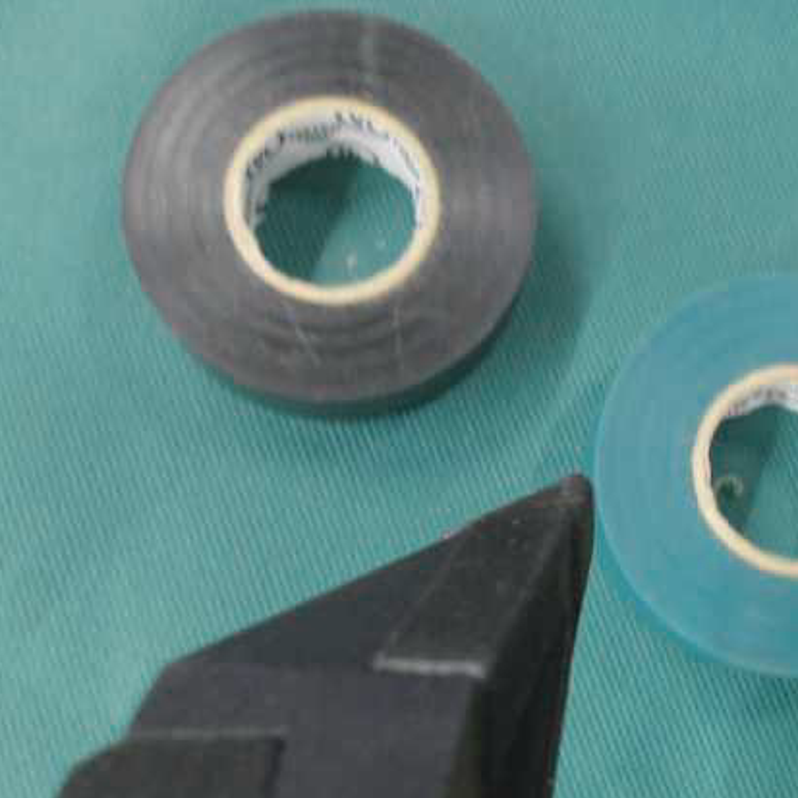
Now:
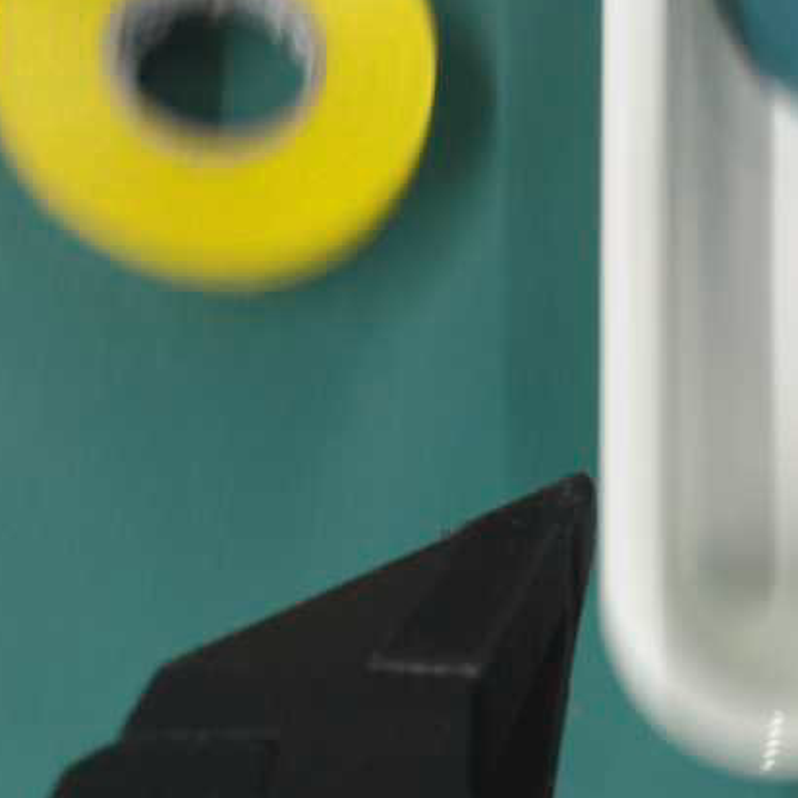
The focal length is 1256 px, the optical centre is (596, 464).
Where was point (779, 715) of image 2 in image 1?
out of view
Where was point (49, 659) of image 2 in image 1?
out of view
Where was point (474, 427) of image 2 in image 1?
out of view
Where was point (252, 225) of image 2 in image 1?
out of view
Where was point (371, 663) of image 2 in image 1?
on the gripper
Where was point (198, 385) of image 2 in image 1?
out of view
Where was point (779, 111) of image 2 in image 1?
out of view
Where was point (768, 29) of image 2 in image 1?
out of view
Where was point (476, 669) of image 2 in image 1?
on the gripper
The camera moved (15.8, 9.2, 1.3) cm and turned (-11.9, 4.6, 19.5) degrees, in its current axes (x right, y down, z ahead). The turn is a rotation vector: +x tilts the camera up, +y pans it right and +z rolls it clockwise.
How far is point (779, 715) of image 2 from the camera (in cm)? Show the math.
In image 1: out of view, so can't triangulate
Depth: about 20.5 cm
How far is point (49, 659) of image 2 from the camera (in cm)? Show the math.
In image 1: out of view, so can't triangulate
Depth: about 22.8 cm
